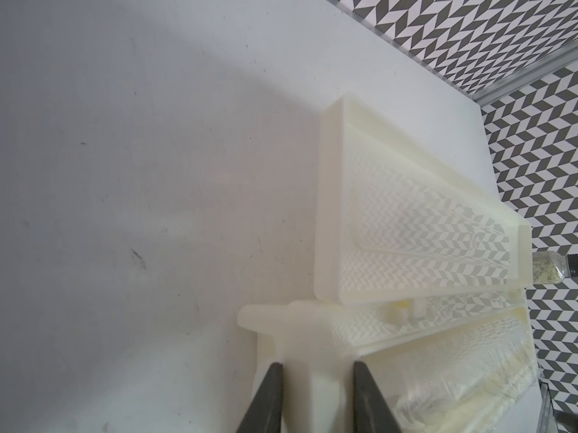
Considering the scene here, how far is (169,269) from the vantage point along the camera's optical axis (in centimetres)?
13.5

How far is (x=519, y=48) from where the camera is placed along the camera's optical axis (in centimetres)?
50.3

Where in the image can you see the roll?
[464,374]

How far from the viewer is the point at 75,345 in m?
0.11

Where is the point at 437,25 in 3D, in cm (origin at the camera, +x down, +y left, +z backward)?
(-29.4, -24.4, -40.1)

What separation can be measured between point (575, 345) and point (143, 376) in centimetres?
92.3

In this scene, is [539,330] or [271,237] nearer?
[271,237]

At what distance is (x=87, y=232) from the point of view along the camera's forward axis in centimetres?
11.7

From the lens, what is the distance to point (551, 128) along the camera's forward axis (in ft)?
1.89

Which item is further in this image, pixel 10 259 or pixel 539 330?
pixel 539 330

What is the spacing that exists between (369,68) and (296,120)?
0.657ft

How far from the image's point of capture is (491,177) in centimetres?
64.0

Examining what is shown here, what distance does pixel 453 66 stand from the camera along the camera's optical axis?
0.51m

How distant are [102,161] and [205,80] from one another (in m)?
0.09

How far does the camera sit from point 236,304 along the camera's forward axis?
6.14 inches

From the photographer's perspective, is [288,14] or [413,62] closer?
[288,14]

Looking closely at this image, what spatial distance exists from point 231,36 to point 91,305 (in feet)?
0.65

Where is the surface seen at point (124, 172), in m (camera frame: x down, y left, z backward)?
(-0.022, 0.088, -0.131)
